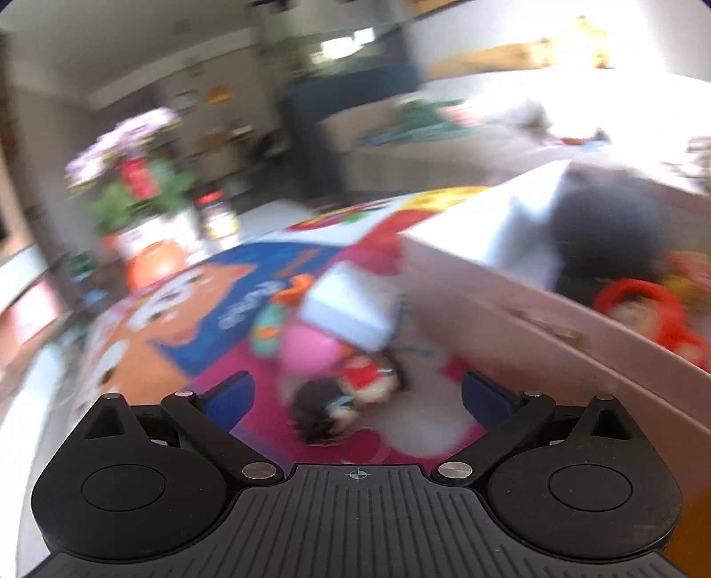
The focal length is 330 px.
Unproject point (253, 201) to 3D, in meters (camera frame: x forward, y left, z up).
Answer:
(3.358, 1.102, 0.989)

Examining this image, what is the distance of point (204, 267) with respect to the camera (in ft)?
1.168

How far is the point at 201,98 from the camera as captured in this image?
3.969 m

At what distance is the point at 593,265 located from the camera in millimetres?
167

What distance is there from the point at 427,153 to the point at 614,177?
1041 mm

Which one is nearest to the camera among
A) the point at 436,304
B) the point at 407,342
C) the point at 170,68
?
the point at 436,304

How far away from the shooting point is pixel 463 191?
1.281 ft

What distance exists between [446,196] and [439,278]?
0.847 ft

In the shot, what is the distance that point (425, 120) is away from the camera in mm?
1319

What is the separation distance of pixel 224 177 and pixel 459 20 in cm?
289.9

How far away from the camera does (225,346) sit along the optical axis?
9.15 inches

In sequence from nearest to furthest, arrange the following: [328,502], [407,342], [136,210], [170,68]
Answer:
[328,502] → [407,342] → [136,210] → [170,68]

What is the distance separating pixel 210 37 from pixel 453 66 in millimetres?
4173

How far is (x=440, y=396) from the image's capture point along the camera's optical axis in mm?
163

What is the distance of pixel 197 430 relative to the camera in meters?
0.073

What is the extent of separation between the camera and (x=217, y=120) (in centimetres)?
418.0

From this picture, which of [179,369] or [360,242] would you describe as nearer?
[179,369]

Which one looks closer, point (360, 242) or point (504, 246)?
point (504, 246)

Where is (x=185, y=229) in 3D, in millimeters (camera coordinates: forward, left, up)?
(882, 507, 189)

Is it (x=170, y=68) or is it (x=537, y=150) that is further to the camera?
(x=170, y=68)

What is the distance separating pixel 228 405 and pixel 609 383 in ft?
0.450

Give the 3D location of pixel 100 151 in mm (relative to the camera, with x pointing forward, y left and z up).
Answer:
(677, 736, 408)
